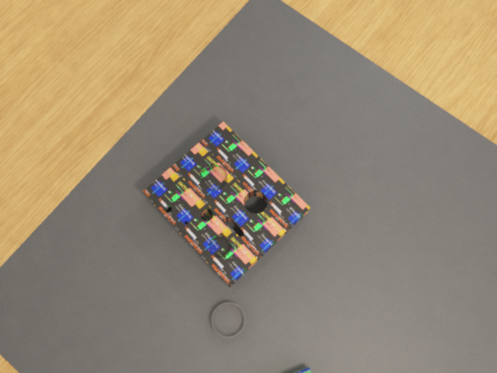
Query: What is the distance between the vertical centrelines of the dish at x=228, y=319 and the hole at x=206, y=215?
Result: 16.9 centimetres
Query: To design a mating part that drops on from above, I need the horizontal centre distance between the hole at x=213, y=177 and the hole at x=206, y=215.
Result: 6.5 centimetres
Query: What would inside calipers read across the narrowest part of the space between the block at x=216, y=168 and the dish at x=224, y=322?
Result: 2.4 centimetres
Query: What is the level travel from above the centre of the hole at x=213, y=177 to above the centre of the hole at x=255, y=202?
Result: 8.2 centimetres
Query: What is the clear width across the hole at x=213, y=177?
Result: 4.7 centimetres
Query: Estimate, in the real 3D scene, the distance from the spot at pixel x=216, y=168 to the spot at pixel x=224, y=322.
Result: 25.6 centimetres
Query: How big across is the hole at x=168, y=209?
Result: 1.2 centimetres
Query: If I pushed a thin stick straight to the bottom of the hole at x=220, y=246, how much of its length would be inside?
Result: 1.2 centimetres
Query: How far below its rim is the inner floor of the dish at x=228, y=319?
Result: 0.8 centimetres
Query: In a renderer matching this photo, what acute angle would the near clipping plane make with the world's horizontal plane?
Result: 15°
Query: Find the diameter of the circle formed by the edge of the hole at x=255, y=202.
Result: 3.9 centimetres
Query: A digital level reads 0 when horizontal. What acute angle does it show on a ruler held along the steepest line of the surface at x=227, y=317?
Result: 0°
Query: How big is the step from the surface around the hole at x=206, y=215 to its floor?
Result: 2.3 centimetres
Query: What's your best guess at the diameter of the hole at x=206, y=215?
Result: 2.1 centimetres
